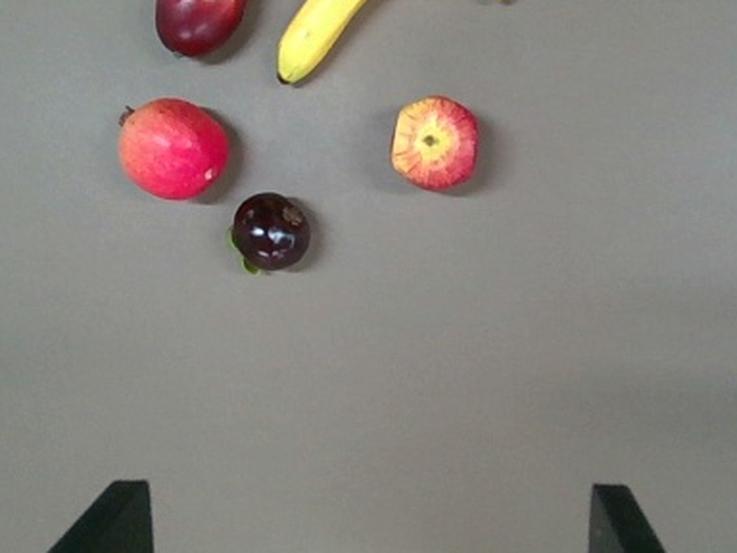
the spot at pixel [653, 488] depth (from camera):
596 millimeters
the spot at pixel [252, 160] depth (from camera):
616 millimeters
the spot at pixel [154, 242] depth (from camera):
634 millimeters
the spot at pixel [229, 164] depth (from camera):
619 millimeters
the spot at pixel [177, 102] depth (from camera):
576 millimeters
the spot at pixel [453, 440] depth (from camera):
615 millimeters
